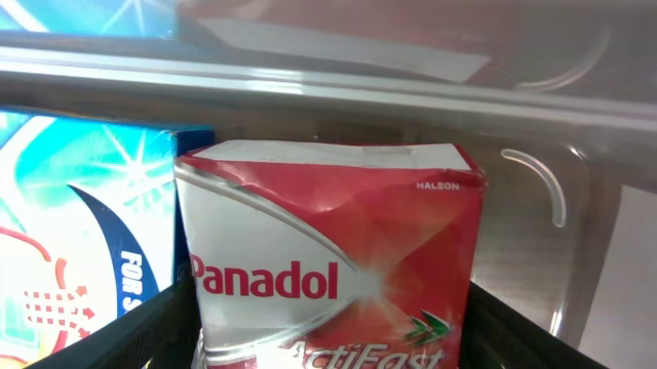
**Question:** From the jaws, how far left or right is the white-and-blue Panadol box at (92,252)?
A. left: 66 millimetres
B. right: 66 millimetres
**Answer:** A

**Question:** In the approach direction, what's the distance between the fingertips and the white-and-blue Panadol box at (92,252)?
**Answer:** 5 millimetres

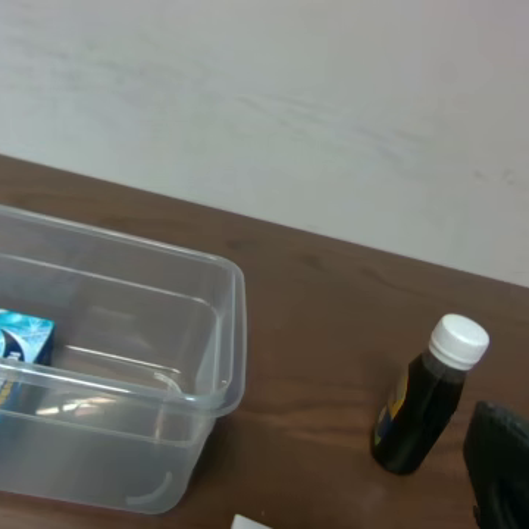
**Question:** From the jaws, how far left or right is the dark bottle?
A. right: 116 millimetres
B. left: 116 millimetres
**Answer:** A

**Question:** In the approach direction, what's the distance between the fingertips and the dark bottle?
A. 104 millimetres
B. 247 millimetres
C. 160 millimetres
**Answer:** C

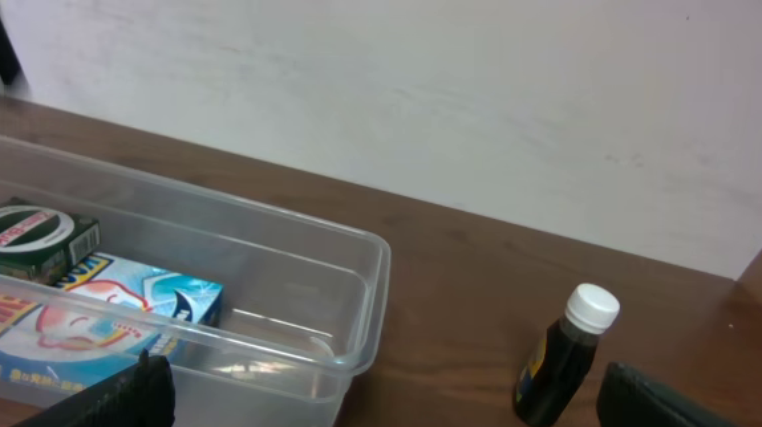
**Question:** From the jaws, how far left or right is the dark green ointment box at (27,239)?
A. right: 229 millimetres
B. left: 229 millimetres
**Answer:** B

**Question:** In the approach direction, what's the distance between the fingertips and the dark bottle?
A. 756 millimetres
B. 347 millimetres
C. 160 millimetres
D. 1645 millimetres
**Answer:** C

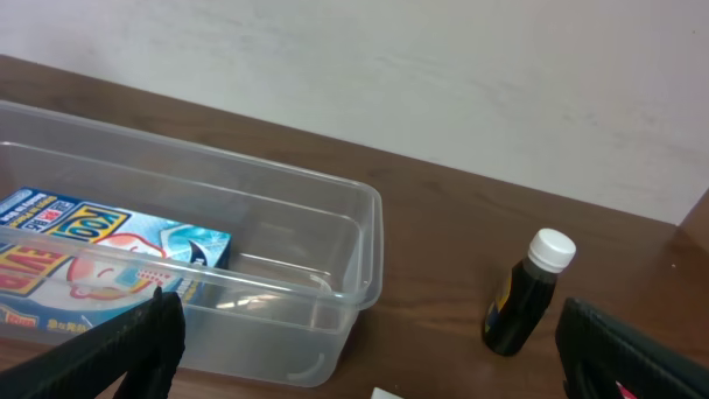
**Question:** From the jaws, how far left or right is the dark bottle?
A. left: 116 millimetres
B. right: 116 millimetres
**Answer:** B

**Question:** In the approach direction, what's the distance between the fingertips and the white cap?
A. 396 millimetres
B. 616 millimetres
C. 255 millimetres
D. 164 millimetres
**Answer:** D

